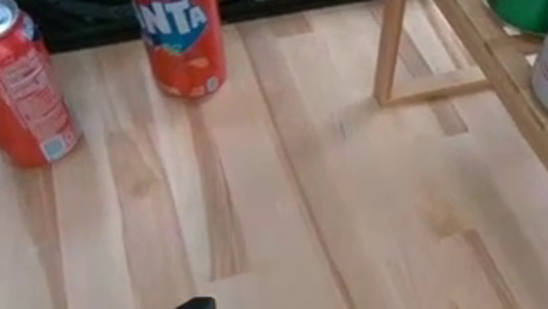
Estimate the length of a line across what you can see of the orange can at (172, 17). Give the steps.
True span ≈ 6.0 cm
Endpoints: (141, 25), (217, 6)
Span in the image = √((217 − 141)² + (25 − 6)²) = 78 px
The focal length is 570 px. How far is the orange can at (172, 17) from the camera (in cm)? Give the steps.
Depth = focal length × true span / span in the image = 570 × 6.0 / 78 = 43.8 cm
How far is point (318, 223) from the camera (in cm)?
44.0
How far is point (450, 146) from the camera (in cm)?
49.2
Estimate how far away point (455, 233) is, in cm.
44.4
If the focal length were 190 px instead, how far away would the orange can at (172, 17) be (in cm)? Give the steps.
Depth = focal length × true span / span in the image = 190 × 6.0 / 78 = 14.6 cm
